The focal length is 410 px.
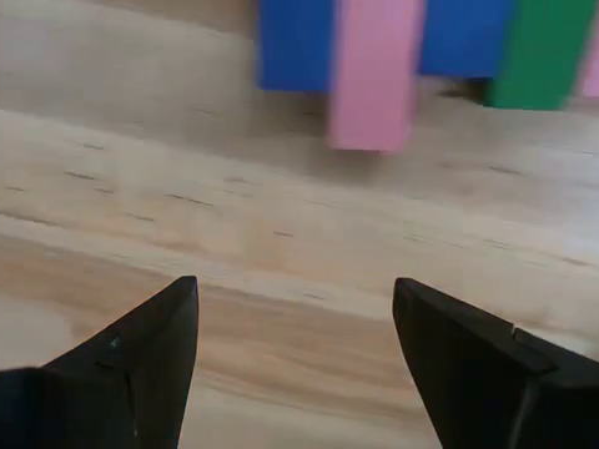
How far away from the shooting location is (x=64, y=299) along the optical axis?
18.5 cm

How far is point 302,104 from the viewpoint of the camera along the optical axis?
14.8cm

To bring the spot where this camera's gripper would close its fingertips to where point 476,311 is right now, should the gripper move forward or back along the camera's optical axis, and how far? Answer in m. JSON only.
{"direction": "back", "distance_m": 0.022}

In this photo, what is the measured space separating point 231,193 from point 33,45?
0.296 feet

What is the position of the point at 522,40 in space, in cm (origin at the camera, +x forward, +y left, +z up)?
(12.9, -6.8, 5.7)

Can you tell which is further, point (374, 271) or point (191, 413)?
point (191, 413)

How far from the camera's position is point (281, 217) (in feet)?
0.547

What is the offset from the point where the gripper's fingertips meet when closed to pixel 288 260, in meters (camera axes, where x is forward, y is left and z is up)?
(0.065, 0.007, 0.003)

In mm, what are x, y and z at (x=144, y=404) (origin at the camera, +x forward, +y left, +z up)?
(65, 26, -30)

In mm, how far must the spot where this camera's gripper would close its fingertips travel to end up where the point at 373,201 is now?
66

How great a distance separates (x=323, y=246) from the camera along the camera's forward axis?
172 millimetres

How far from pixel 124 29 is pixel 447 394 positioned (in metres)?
0.148

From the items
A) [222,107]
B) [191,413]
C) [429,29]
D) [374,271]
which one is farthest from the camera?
[191,413]

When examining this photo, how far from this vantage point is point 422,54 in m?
0.131

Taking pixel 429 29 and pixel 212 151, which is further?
pixel 212 151

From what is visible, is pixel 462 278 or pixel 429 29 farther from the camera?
pixel 462 278

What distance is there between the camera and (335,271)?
0.581 feet

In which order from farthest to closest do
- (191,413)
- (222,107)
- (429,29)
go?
1. (191,413)
2. (222,107)
3. (429,29)

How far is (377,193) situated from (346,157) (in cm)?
2.0

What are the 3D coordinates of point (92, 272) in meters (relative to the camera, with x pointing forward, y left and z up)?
(0.178, 0.095, -0.022)

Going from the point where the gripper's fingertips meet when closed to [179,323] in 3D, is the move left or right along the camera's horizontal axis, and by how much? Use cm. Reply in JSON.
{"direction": "left", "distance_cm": 2.7}

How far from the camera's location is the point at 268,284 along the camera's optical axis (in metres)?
0.180

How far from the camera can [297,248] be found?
0.567 feet

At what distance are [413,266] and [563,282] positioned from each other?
64mm

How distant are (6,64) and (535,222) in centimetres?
21.3

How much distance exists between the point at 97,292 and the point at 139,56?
0.108 m

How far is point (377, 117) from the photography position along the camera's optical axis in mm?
140
